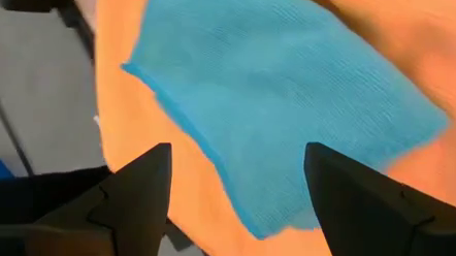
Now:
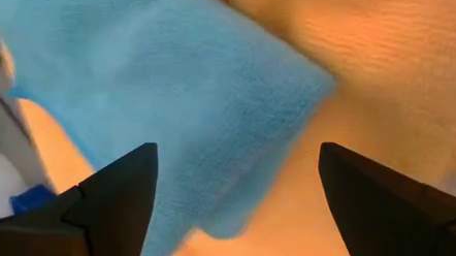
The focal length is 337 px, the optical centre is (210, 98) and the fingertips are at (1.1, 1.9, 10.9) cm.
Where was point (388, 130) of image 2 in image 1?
out of view
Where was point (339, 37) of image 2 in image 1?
out of view
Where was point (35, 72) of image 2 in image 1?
[161, 56]
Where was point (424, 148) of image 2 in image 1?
out of view
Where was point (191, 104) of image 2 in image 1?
[317, 117]
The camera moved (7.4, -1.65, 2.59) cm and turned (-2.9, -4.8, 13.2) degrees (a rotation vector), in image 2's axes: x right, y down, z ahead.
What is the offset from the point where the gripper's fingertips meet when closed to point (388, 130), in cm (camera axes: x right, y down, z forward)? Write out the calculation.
Match in image 1: out of view, so can't triangulate
Depth by eye ≈ 10.7 cm
Right of the camera = (x − centre x) × depth ÷ focal length = (388 − 210) × 10.7 ÷ 337 = 5.7 cm
Down from the camera = (y − centre y) × depth ÷ focal length = (130 − 98) × 10.7 ÷ 337 = 1.0 cm
From the fingertips = (right, down, depth) − fingertips = (5.7, 1.0, 10.7) − (1.1, 1.9, 10.9) = (4.6, -0.9, -0.2) cm
Is that point where the fingertips would close? maybe
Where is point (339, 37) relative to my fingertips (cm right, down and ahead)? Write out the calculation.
Match in image 1: out of view, so can't triangulate
Depth by eye ≈ 10.9 cm
Right of the camera = (x − centre x) × depth ÷ focal length = (339 − 210) × 10.9 ÷ 337 = 4.2 cm
Down from the camera = (y − centre y) × depth ÷ focal length = (37 − 98) × 10.9 ÷ 337 = -2.0 cm
From the fingertips = (right, down, depth) − fingertips = (4.2, -2.0, 10.9) − (1.1, 1.9, 10.9) = (3.1, -3.9, 0.0) cm
Is that point where the fingertips would close? no
